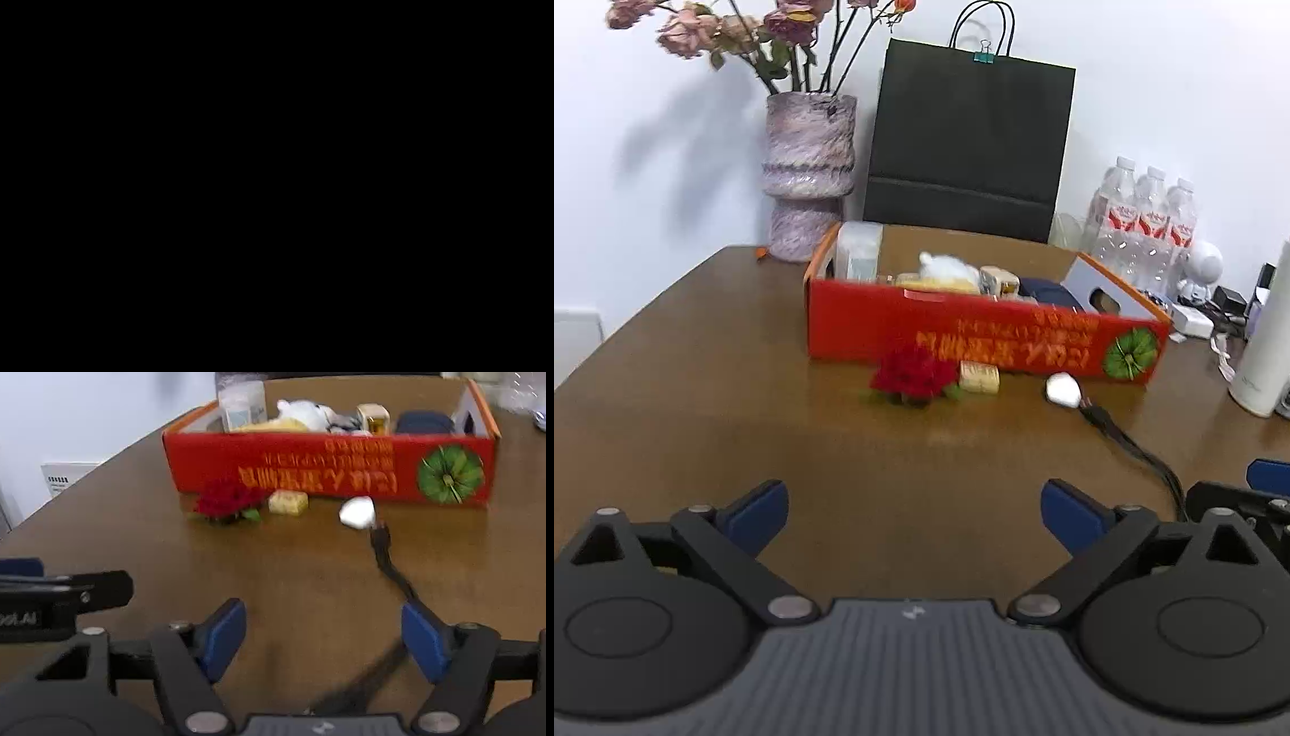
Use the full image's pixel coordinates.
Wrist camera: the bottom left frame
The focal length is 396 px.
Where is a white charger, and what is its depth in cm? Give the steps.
Position in the image: (357, 514)
Edges: (339, 514), (375, 514)
Size in the image = 375 - 339 = 36 px
Physical size ≈ 3.1 cm
Distance from the camera = focal length * physical size / size in the image = 396 * 3.1 / 36 = 34.1 cm
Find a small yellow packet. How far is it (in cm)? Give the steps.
Position in the image: (287, 502)
Edges: (268, 500), (308, 504)
Size in the image = sqrt((308 - 268)^2 + (504 - 500)^2) = 40 px
Physical size ≈ 3.8 cm
Distance from the camera = focal length * physical size / size in the image = 396 * 3.8 / 40 = 37.6 cm
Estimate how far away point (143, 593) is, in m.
0.280
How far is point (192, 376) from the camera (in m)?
0.766
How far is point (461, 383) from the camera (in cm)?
49.0
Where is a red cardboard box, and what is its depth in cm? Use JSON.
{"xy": [329, 465], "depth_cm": 35.1}
